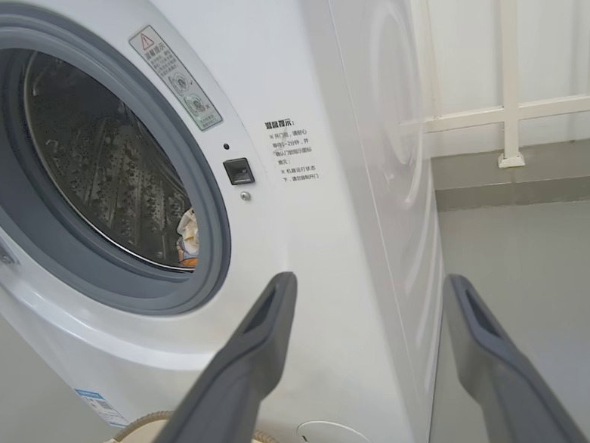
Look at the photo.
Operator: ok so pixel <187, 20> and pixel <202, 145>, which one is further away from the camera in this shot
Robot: Pixel <202, 145>.
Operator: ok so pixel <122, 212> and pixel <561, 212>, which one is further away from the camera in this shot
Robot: Pixel <561, 212>.
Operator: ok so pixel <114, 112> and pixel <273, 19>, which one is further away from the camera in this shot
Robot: Pixel <114, 112>.
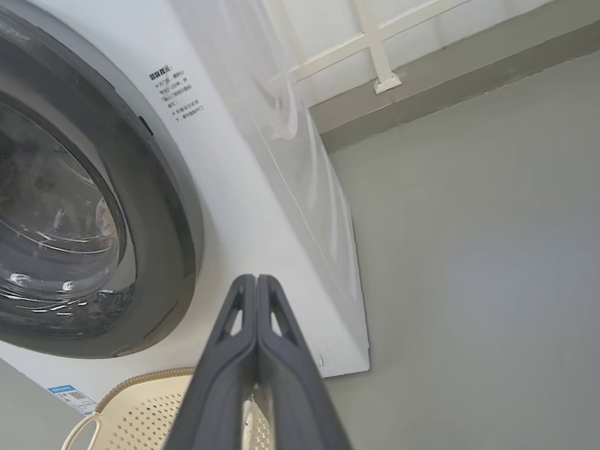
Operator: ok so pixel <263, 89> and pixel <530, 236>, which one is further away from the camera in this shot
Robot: Pixel <530, 236>.
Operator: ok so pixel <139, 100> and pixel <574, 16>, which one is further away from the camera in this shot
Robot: Pixel <574, 16>.
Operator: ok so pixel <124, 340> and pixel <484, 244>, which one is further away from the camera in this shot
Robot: Pixel <484, 244>.
